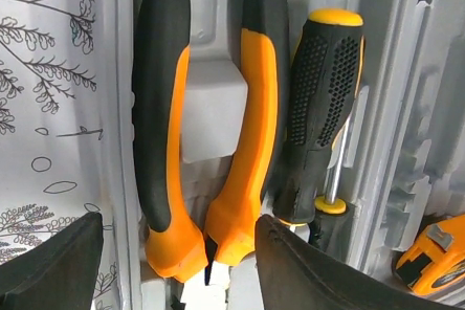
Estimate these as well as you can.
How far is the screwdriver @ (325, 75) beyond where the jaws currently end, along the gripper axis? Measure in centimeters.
3.0 centimeters
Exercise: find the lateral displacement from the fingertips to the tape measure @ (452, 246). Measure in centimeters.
right by 15.1 centimeters
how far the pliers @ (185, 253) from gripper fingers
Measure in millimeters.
12 millimeters
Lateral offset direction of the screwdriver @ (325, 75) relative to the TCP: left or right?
right
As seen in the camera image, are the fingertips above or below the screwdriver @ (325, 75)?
below
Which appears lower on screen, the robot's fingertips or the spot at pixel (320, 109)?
the robot's fingertips
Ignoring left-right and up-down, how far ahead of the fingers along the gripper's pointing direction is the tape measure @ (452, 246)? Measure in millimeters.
29 millimeters
